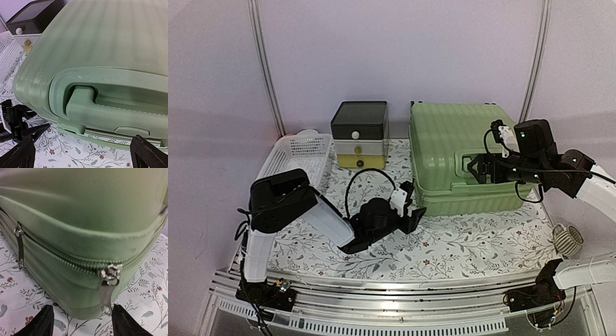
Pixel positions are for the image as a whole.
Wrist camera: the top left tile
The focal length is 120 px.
Q: Lining up with the recessed handle at (119, 112) — what's the left/right and up/down move for the gripper in cm?
A: right: 3.9, up: 0.8
Q: find the forward offset of the recessed handle at (119, 112) from the fingertips along the gripper's pointing direction
Measure in cm.
A: 3.4
